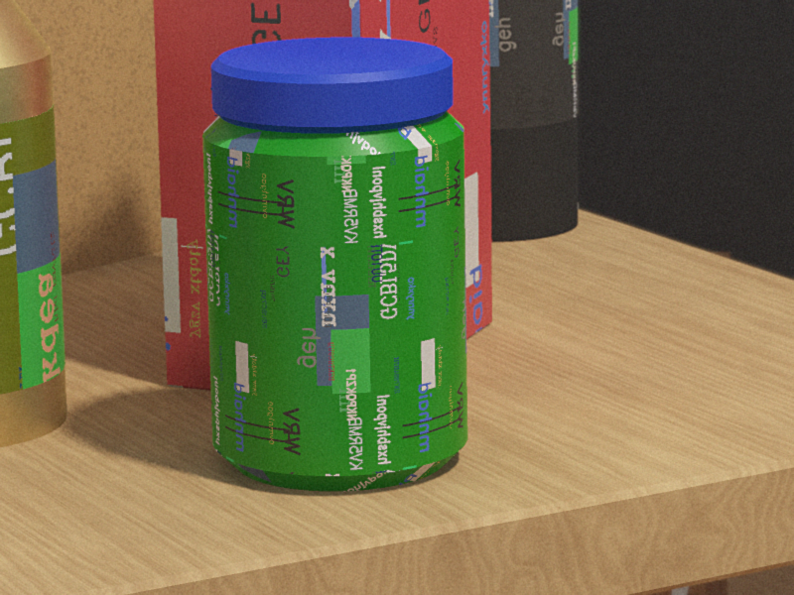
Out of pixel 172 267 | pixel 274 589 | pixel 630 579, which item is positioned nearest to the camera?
pixel 274 589

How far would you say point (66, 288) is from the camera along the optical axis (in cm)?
104.1

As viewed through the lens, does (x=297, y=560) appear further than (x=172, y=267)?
No

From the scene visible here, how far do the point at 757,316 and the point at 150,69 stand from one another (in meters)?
0.231

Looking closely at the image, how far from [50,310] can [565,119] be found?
28.4cm

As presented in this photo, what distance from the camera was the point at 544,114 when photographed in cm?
109.0

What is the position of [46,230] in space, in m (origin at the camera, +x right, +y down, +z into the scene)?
(-0.096, -0.018, 0.863)

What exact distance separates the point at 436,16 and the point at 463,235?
4.61 inches

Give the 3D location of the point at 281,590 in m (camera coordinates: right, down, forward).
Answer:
(-0.028, 0.071, 0.767)

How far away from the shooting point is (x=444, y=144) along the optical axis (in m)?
0.804

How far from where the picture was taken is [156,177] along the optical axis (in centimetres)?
108.3

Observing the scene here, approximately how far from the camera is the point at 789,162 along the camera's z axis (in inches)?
140.07

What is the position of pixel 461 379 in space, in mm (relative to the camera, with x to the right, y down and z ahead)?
(17, 21, 827)

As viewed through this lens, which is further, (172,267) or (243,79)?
(172,267)

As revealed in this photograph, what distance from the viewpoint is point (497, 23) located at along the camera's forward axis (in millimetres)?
1077

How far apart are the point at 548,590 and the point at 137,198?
32.0 cm

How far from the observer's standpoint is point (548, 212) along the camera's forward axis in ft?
3.607

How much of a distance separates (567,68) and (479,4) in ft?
0.481

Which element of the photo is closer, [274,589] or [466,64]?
[274,589]

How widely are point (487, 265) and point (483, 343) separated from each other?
0.029m

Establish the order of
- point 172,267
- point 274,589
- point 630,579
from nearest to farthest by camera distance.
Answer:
point 274,589
point 630,579
point 172,267

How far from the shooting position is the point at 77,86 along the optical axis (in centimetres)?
105.1

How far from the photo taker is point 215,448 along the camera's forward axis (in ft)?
2.734
